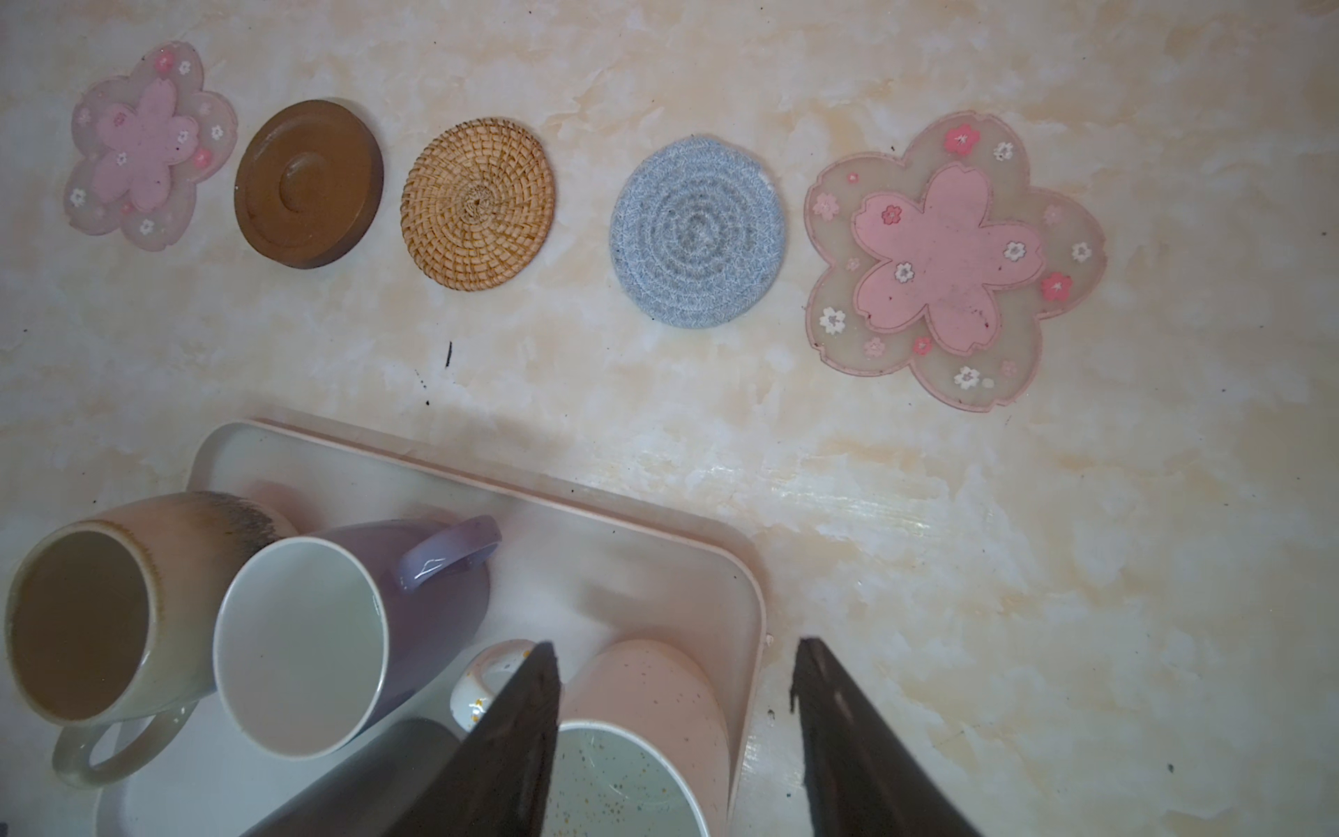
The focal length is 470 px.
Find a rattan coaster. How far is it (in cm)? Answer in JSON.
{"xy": [476, 201], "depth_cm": 30.4}
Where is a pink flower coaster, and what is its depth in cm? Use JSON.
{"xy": [959, 254], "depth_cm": 25.6}
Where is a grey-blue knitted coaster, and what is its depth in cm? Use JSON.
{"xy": [694, 228], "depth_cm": 28.0}
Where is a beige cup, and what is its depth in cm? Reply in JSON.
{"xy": [123, 582], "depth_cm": 21.5}
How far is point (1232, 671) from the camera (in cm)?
21.9
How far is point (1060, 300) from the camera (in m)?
0.25
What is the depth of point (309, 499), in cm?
30.4
